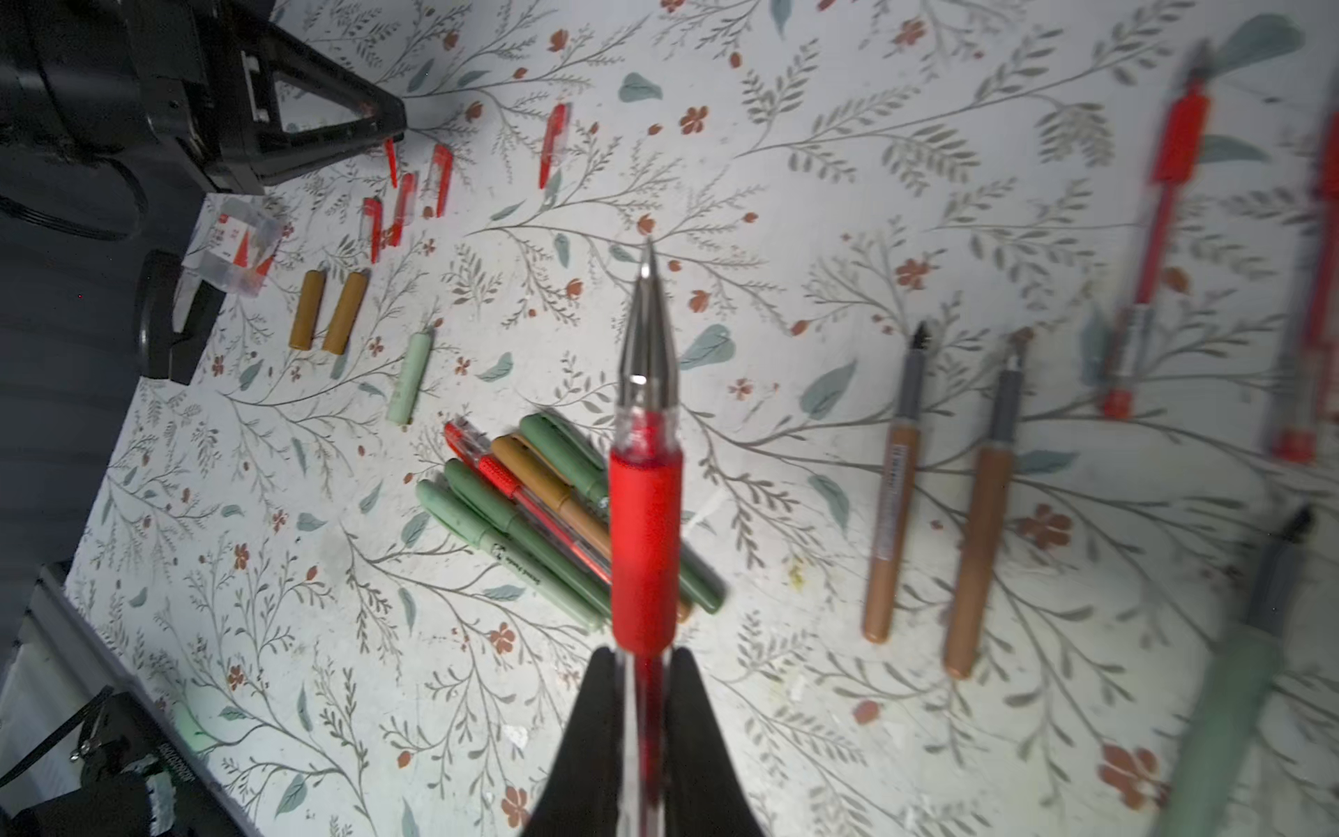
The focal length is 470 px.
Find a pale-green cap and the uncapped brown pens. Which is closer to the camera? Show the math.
Pale-green cap: pixel (409, 377), depth: about 30.2 cm
Uncapped brown pens: pixel (981, 538), depth: about 17.3 cm
Depths: 17.3 < 30.2
Closer to the camera: uncapped brown pens
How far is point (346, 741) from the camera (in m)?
0.283
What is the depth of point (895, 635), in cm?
18.6
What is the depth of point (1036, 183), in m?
0.193
